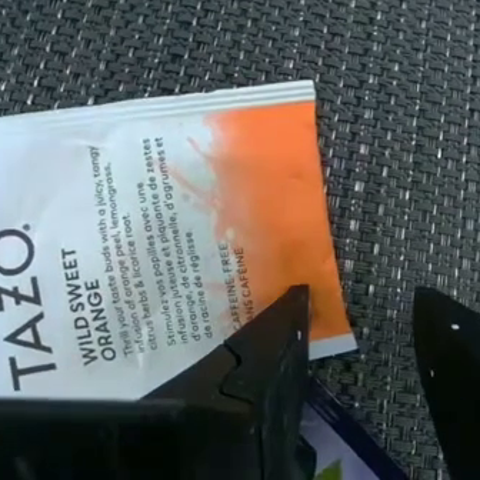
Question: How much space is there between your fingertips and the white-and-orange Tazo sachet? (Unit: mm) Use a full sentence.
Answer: Measured at the fingertips, my distance to the white-and-orange Tazo sachet is 50 mm.

